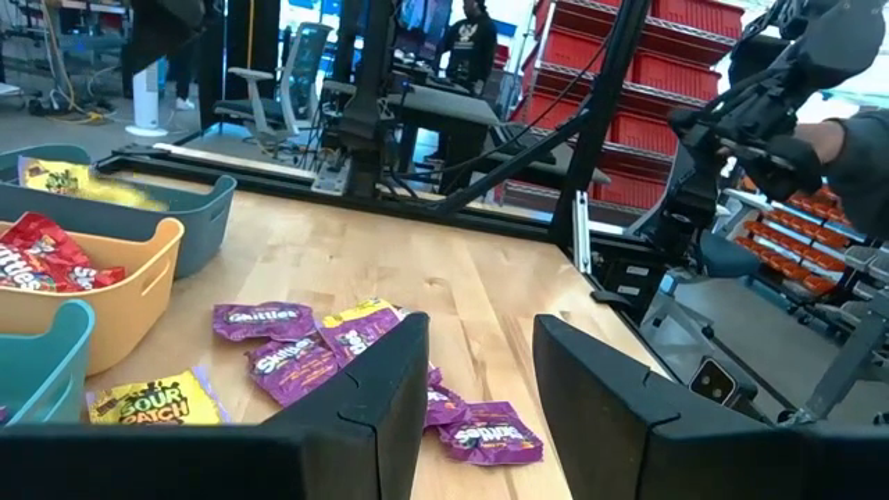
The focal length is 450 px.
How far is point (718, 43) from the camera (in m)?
2.898
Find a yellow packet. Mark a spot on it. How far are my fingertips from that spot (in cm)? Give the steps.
Where the fingertips would meet: at (490, 334), depth: about 11.0 cm
Yellow packet: at (153, 403), depth: about 29.4 cm
Forward = object depth - fingertip depth = 29.4 - 11.0 = 18.4 cm
Right of the fingertips: about -20.4 cm
Down from the fingertips: about 7.8 cm
Straight-line distance = sqrt(forward^2 + right^2 + down^2) = sqrt(18.4^2 + (-20.4)^2 + 7.8^2) = 28.6 cm
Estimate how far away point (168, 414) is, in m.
0.291
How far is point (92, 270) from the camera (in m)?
0.368
